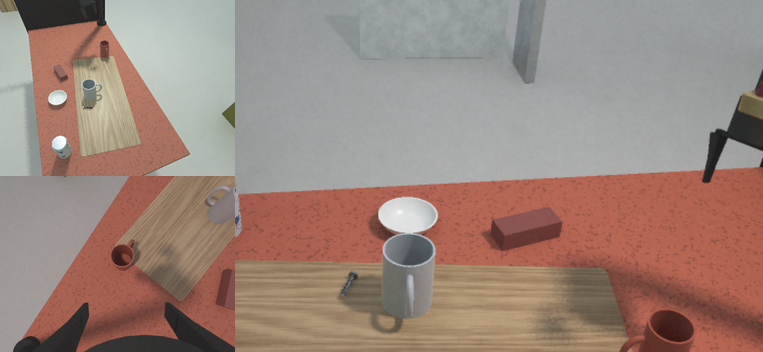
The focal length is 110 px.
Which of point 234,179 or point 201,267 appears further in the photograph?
point 234,179

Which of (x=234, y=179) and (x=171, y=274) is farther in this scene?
(x=234, y=179)

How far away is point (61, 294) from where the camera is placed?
1.372 feet

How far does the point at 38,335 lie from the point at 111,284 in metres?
0.320

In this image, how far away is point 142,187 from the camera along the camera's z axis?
45.5 centimetres

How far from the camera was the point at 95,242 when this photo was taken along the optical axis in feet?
1.433

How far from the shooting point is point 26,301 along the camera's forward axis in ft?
3.546

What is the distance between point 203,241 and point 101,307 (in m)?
0.436

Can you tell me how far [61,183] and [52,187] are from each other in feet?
0.337

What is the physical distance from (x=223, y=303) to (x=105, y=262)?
399 millimetres

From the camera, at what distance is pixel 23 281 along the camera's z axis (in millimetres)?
1113

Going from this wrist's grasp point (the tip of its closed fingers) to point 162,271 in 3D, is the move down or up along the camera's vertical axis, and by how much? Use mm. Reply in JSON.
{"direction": "up", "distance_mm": 23}

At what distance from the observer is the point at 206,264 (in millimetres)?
390

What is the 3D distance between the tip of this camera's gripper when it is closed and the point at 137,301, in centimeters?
28.6

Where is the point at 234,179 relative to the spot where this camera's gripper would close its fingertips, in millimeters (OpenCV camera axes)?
(433, -375, 302)

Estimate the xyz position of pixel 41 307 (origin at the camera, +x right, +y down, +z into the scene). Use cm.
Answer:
(-72.3, 41.3, 106.1)

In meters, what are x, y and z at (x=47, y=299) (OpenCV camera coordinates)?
(-0.671, 0.335, 1.068)

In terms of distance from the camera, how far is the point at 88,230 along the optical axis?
1137 millimetres

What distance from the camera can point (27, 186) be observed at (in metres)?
1.277

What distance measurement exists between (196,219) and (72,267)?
0.499 metres

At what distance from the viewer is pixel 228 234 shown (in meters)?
0.398

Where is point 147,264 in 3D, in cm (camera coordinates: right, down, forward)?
(11.0, 0.1, 40.6)

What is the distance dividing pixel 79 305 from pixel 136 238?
327 mm
